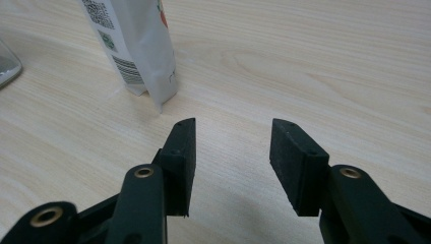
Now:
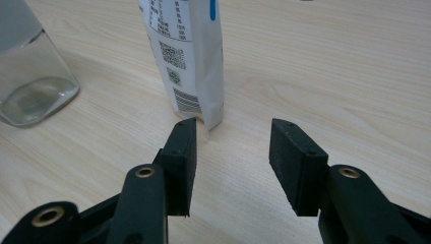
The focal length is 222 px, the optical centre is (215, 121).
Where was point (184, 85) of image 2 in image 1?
[119, 50]
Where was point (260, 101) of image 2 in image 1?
[219, 71]
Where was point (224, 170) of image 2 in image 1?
hidden
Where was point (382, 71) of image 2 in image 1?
[350, 36]
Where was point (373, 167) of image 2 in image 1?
[334, 131]
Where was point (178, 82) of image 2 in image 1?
[113, 48]
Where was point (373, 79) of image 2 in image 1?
[340, 44]
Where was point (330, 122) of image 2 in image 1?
[292, 89]
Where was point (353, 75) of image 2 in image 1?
[319, 41]
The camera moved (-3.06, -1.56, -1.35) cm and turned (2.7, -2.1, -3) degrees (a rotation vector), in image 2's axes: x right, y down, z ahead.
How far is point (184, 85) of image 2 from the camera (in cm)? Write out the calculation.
Match in image 1: (119, 50)
Lens distortion: small
Without the rotation = (119, 50) rotated by (-2.7, 2.1, 3) degrees = (133, 58)
Parallax in x = 133 - 184 = -51 px
Pixels from centre = 133 - 215 = -82 px
Depth = (focal length × move right - pixels from centre × move ahead) / parallax = (222 × (-3.06) - (-82) × (-1.35)) / (-51) = (-679.32 - 110.7) / (-51) = -790.02 / (-51) = 15.5 cm
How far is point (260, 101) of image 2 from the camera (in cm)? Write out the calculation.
Match in image 1: (219, 71)
Lens distortion: small
Without the rotation = (219, 71) rotated by (-2.7, 2.1, 3) degrees = (229, 82)
Parallax in x = 229 - 260 = -31 px
Pixels from centre = 229 - 215 = 14 px
Depth = (focal length × move right - pixels from centre × move ahead) / parallax = (222 × (-3.06) - 14 × (-1.35)) / (-31) = (-679.32 - (-18.9)) / (-31) = -660.42 / (-31) = 21.3 cm
